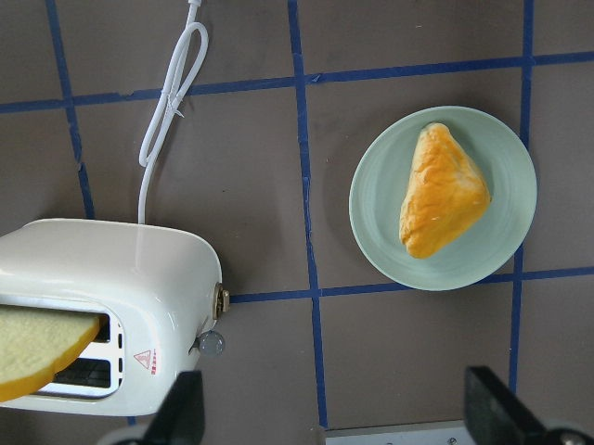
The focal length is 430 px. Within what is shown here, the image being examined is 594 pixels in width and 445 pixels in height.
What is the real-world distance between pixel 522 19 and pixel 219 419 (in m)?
0.579

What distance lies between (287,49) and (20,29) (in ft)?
0.900

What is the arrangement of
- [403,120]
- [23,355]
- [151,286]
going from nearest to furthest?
[23,355]
[151,286]
[403,120]

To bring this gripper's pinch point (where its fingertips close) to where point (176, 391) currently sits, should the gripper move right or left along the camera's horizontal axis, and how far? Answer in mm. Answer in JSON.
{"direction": "left", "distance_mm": 48}

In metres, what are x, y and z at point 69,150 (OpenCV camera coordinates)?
(-0.251, -0.079, 0.471)

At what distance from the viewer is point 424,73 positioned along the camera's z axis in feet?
1.483

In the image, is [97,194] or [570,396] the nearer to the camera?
[97,194]

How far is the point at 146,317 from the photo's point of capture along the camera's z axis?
1.115 feet

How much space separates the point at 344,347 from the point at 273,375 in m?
0.096

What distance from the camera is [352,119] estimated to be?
463 mm

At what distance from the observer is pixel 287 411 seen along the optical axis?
55.0 cm

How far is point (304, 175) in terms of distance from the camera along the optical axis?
478 millimetres

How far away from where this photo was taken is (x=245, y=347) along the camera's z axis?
52.8cm

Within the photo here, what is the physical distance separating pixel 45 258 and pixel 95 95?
188mm

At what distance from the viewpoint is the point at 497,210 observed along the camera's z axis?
480 mm

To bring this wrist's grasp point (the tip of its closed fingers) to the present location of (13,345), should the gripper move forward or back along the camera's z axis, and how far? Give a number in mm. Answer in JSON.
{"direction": "forward", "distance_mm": 151}

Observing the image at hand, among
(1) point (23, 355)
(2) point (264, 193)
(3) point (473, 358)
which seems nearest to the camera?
(1) point (23, 355)

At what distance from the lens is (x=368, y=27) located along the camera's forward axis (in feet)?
1.448

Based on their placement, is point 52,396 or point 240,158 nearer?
point 52,396

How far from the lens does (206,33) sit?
17.36 inches

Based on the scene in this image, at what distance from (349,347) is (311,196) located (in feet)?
0.636

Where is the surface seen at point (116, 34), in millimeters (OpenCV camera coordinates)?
(-187, -193, 442)

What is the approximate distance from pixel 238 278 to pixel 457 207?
0.255 m

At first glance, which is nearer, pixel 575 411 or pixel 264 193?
pixel 264 193

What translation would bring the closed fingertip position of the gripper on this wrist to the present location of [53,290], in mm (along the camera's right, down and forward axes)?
(-205, -4, 178)

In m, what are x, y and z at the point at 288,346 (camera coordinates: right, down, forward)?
(-0.013, 0.151, 0.528)

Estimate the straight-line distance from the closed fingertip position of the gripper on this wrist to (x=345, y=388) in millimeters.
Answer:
414
